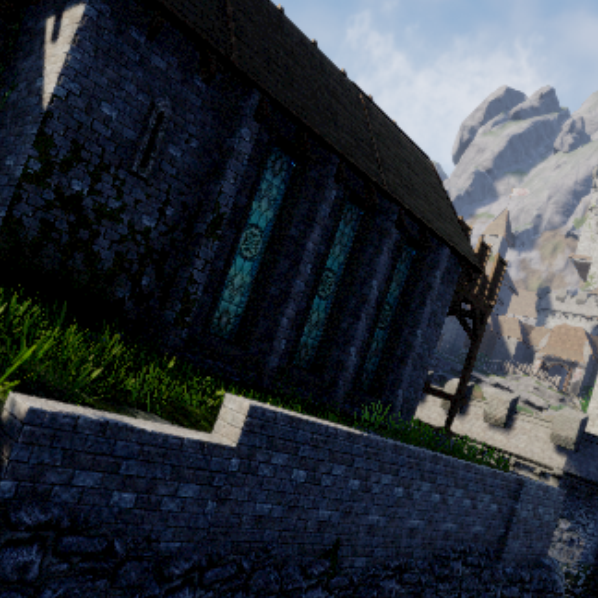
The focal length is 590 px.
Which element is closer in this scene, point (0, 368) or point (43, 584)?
point (43, 584)

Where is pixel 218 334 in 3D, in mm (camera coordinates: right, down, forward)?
(-1891, 814, 13338)

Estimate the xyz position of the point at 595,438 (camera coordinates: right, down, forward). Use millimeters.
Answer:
(16888, 8090, 36671)

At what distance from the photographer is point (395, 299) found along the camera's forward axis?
18459 millimetres

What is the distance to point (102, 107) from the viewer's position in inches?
407

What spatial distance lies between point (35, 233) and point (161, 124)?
129 inches

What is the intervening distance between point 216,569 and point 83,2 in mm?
9377

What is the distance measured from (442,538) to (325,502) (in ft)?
14.6

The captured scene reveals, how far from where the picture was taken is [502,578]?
1510 centimetres

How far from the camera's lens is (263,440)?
319 inches

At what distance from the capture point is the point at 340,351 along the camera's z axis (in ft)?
53.9

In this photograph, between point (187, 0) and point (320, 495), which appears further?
point (187, 0)

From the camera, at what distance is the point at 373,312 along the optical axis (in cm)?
1728

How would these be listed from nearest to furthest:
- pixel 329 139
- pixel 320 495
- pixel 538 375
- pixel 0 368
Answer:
pixel 0 368
pixel 320 495
pixel 329 139
pixel 538 375

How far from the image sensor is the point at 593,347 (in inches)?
3314

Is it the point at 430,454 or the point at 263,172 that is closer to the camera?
the point at 430,454

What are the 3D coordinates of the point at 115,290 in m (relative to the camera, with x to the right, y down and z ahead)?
(-3.61, -0.17, 11.12)

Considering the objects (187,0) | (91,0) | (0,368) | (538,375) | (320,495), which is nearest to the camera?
(0,368)

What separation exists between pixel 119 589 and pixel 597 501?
121ft

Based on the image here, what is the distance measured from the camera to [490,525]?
14425mm

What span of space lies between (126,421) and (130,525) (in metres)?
1.21

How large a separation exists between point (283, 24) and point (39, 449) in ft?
41.7

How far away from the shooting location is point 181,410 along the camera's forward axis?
8.53m
